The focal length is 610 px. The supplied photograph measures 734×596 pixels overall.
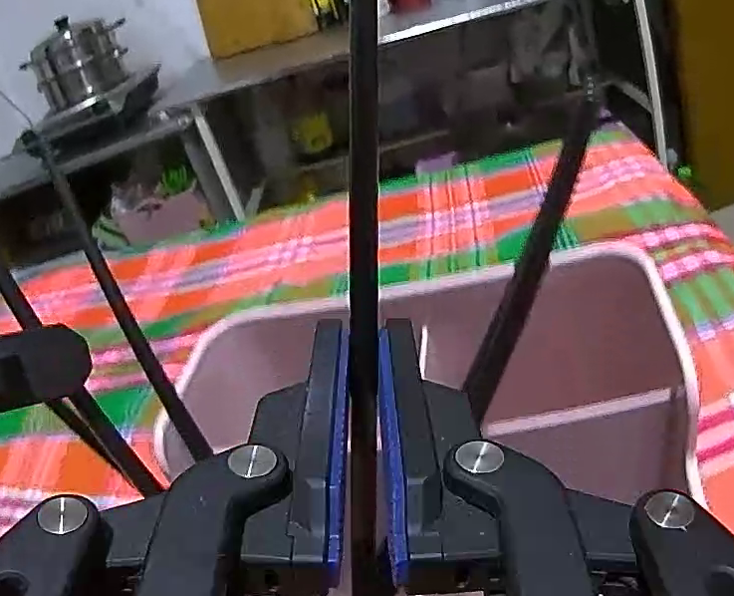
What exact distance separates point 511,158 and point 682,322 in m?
0.31

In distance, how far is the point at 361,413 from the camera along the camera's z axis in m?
0.11

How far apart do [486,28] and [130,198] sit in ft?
3.24

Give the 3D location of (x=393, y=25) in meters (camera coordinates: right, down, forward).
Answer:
(0.061, -0.586, 1.238)

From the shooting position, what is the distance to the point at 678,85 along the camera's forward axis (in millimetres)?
1300

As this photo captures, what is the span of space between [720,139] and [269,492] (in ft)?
5.34

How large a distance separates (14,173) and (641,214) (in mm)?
1444

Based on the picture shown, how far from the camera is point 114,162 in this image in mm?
1358

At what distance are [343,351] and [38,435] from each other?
0.39 metres

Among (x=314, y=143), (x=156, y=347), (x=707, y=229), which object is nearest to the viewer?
(x=707, y=229)

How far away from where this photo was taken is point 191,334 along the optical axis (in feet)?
1.50

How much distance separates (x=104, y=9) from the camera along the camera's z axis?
1.48 metres

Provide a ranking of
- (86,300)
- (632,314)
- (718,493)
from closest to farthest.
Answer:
(632,314)
(718,493)
(86,300)

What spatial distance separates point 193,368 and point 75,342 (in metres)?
0.06

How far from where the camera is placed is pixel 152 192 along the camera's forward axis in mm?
1330

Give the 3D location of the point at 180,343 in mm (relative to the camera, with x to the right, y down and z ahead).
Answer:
(-140, 37, 451)

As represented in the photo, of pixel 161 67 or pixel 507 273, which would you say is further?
pixel 161 67

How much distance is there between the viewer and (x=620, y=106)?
1.39m

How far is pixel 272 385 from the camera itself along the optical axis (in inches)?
8.73

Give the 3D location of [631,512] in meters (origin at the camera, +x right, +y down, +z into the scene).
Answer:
(0.034, 0.030, 0.073)

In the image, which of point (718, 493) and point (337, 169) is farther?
point (337, 169)

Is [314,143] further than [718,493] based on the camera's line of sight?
Yes

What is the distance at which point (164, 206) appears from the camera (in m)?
1.30
